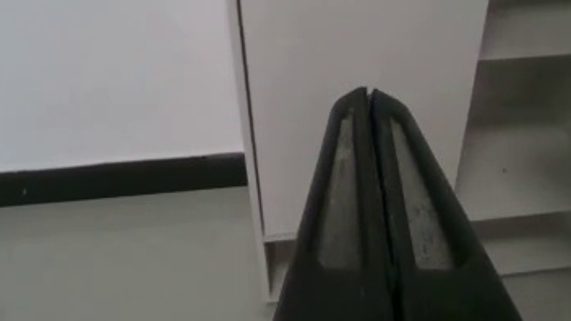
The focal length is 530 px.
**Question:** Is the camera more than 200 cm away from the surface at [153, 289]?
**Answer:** No.

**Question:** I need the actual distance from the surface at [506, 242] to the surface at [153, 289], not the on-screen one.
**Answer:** About 42.5 cm.

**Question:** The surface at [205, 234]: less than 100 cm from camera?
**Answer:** Yes.

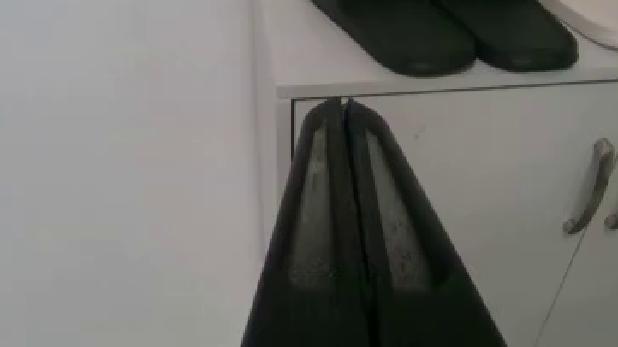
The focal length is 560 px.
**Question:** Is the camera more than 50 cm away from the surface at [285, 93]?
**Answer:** No.

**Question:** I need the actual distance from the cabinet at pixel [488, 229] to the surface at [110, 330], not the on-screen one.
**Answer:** About 51.3 cm.

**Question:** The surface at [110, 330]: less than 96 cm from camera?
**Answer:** Yes.

